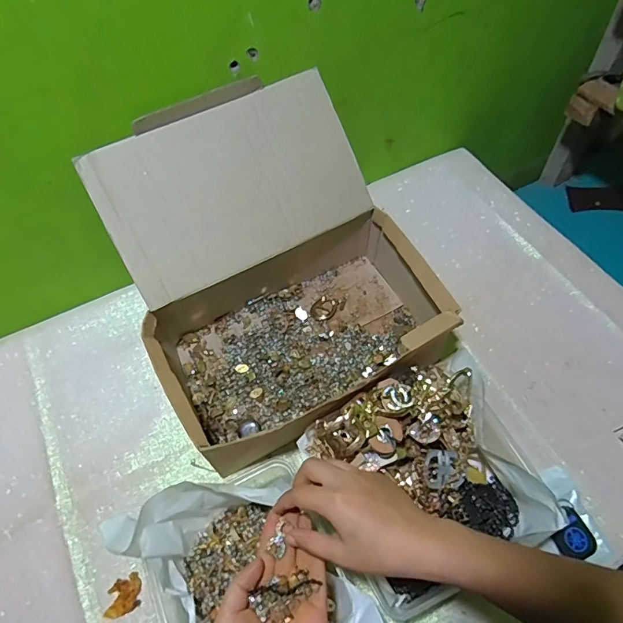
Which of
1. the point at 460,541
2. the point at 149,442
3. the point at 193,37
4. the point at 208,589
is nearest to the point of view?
the point at 460,541

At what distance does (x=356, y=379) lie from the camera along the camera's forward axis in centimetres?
56.8

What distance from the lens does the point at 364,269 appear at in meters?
0.672

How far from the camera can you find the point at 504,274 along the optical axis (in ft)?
2.122

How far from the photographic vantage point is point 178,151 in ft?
1.718

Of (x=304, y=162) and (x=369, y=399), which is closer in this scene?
(x=369, y=399)

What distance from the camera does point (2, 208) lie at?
1.686 feet

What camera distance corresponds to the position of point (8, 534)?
505 mm

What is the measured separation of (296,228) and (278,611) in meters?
0.404

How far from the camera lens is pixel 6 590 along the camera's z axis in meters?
0.471

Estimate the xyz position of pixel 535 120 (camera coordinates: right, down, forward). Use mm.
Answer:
(432, -368, 867)

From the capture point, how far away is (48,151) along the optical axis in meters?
0.483

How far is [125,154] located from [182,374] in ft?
0.903

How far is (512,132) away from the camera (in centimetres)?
88.4

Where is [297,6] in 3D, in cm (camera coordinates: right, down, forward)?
(-1.5, -33.8, 49.8)

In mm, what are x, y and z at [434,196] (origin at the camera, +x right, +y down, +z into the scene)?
(200, -187, 730)

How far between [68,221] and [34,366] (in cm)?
20.7

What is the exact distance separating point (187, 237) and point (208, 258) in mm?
35

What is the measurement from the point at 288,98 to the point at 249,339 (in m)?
0.311

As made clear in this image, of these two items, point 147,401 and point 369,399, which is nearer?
point 369,399

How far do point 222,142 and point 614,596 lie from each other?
1.816ft

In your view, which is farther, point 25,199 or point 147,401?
point 147,401

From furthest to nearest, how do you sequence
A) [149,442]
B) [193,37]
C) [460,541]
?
[149,442], [193,37], [460,541]
